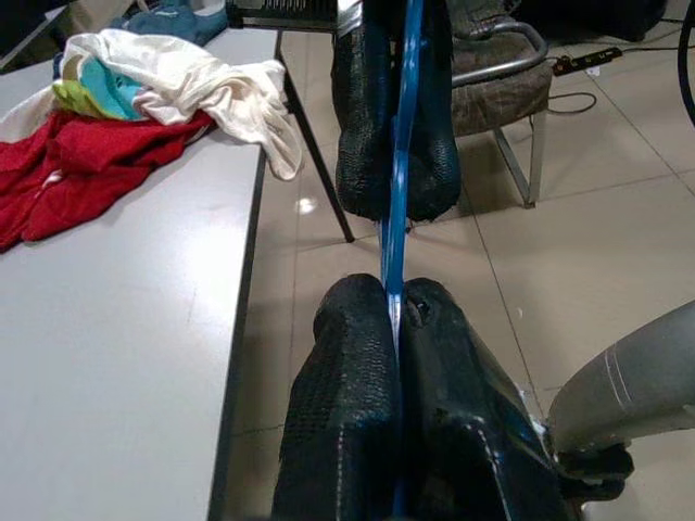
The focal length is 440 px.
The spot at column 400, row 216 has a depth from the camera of 3.7 inches.
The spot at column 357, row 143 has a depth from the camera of 4.4 inches.
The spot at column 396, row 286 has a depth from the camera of 3.4 inches.
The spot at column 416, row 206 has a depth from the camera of 4.3 inches.
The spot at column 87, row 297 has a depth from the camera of 15.7 inches.
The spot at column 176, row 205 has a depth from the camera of 17.7 inches.
